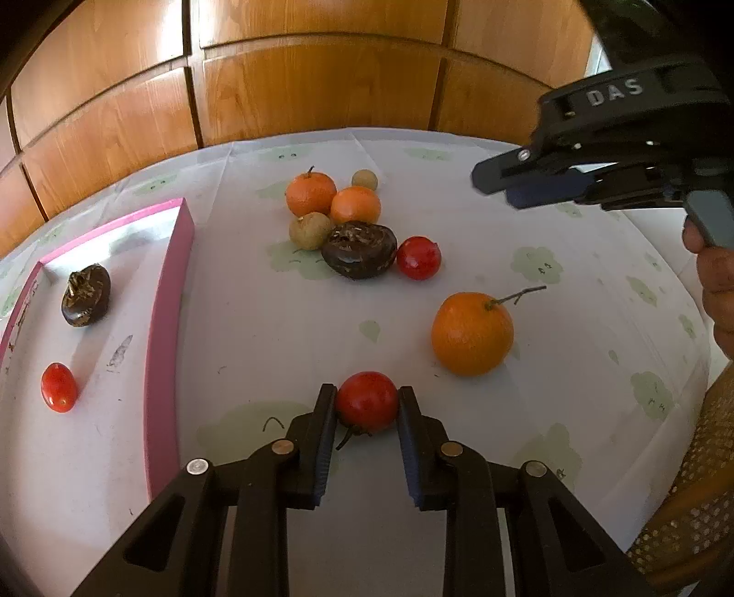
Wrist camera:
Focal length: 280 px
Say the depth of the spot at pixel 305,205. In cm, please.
18.6 centimetres
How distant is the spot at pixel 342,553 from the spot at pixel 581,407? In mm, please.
151 millimetres
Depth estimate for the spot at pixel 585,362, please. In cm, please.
14.6 centimetres
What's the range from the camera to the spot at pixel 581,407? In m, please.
0.126 metres
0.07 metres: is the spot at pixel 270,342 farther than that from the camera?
yes
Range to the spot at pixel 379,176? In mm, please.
260 millimetres
